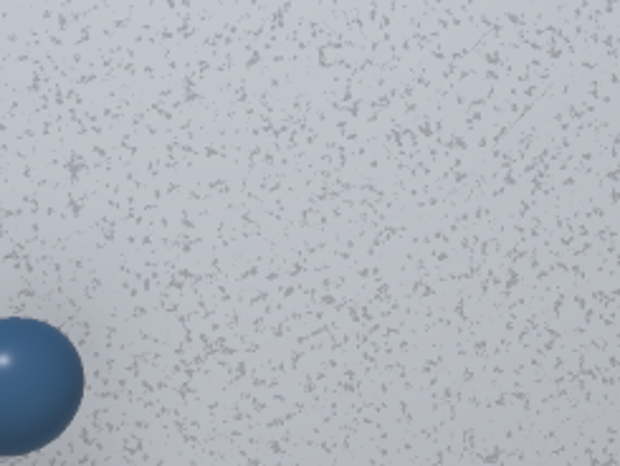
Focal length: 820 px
Could you estimate how far the ball at (11, 386) is from the camera?

22.8 centimeters

Tell me how far into the scene the surface at (325, 72) sits, measured from the camera.

25.9 centimeters

How far does the camera sit from the surface at (342, 464)?

27.5 centimeters

Estimate the true distance between the surface at (325, 72) and the ball at (11, 386).

12.9 centimeters

Less than 10 centimeters between the lens and the surface at (611, 300)?

No

distance from camera to the surface at (484, 426)?

27.5 centimeters

